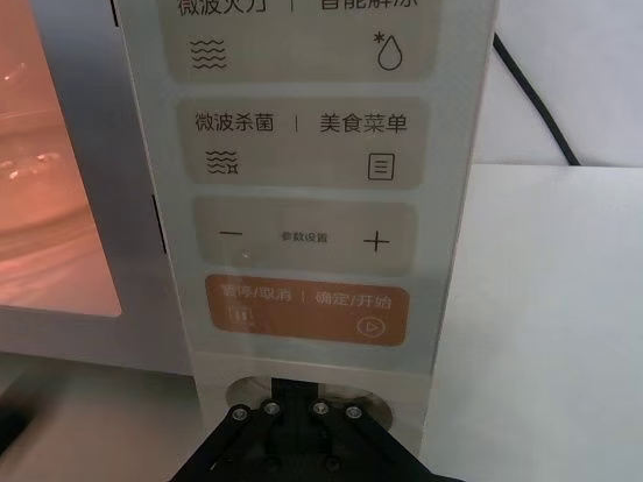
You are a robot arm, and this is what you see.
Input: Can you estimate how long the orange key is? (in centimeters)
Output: 5.8 cm
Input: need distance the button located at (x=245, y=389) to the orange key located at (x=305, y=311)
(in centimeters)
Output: 3.8 cm
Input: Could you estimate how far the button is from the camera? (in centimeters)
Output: 14.9 cm
